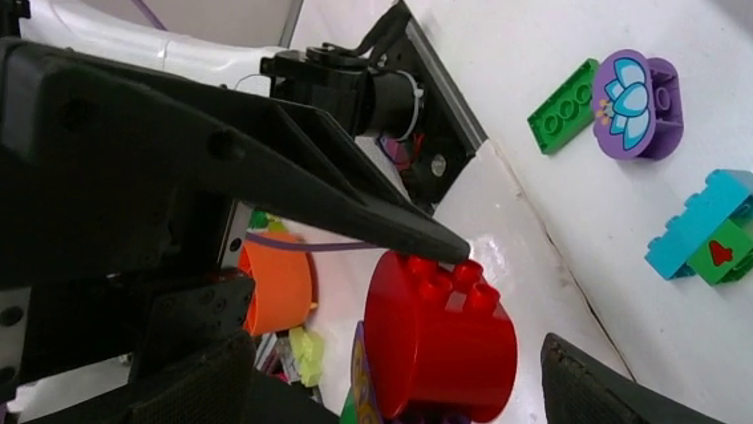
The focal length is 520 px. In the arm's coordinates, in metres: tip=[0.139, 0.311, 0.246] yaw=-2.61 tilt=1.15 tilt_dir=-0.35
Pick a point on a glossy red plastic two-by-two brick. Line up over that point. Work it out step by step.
Glossy red plastic two-by-two brick: pixel (440, 335)
Spot straight below the gripper: (403, 339)
Error right in the image ≈ 0.011 m
Error up in the image ≈ 0.003 m
Image right, in the arm's axes = (cos(yaw), sin(yaw)) = (cos(-2.61), sin(-2.61)) = (-0.862, -0.507)
Image up, in the arm's axes = (-sin(yaw), cos(yaw)) = (0.507, -0.862)
Move = error right × image right + error up × image up = 0.011 × (-0.862, -0.507) + 0.003 × (0.507, -0.862) = (-0.008, -0.008) m
Goal = tip + move = (0.139, 0.311) + (-0.008, -0.008) = (0.131, 0.303) m
Length of the move = √((-0.008)² + (-0.008)²) = 0.011 m
Already lined up (within 0.02 m)? 0.011 < 0.02, so yes
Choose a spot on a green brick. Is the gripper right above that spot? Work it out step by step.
Green brick: pixel (744, 235)
Spot straight below the gripper: (403, 339)
Error right in the image ≈ 0.006 m
Error up in the image ≈ 0.029 m
Image right, in the arm's axes = (cos(yaw), sin(yaw)) = (cos(-2.61), sin(-2.61)) = (-0.862, -0.507)
Image up, in the arm's axes = (-sin(yaw), cos(yaw)) = (0.507, -0.862)
Move = error right × image right + error up × image up = 0.006 × (-0.862, -0.507) + 0.029 × (0.507, -0.862) = (0.010, -0.028) m
Goal = tip + move = (0.139, 0.311) + (0.010, -0.028) = (0.149, 0.283) m
Length of the move = √(0.010² + (-0.028)²) = 0.030 m
Lined up (within 0.02 m)? 0.030 ≥ 0.02, so no
